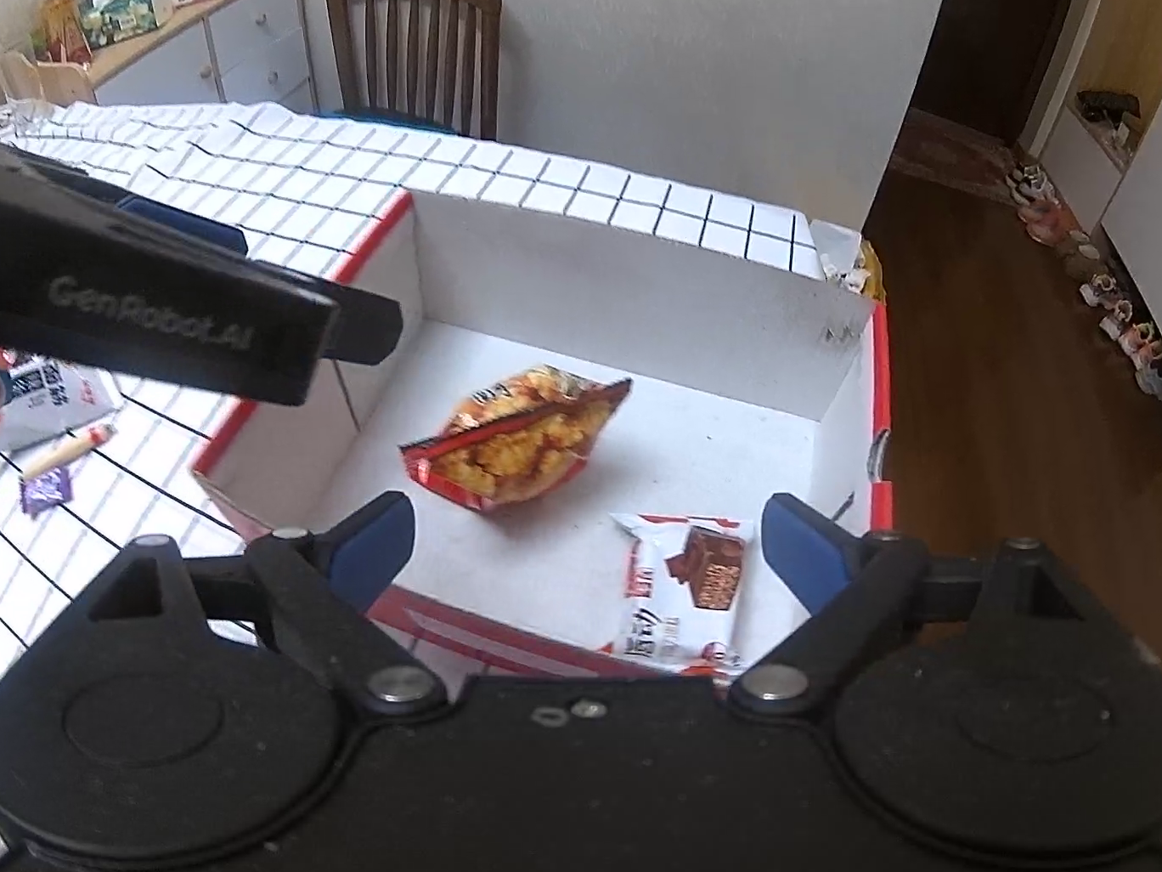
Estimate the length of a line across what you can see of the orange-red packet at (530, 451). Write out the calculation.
Actual size ≈ 5.7 cm
Opposite edges: (498, 382), (548, 490)
Apparent size = sqrt((548 - 498)^2 + (490 - 382)^2) = 119 px
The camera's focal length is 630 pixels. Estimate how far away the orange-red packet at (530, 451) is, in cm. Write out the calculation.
Depth = focal length * actual size / apparent size = 630 * 5.7 / 119 = 30.2 cm
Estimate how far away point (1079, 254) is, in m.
1.74
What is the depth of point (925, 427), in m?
1.32
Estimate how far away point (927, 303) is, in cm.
161.6
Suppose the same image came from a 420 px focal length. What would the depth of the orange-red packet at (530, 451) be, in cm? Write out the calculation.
Depth = focal length * actual size / apparent size = 420 * 5.7 / 119 = 20.1 cm
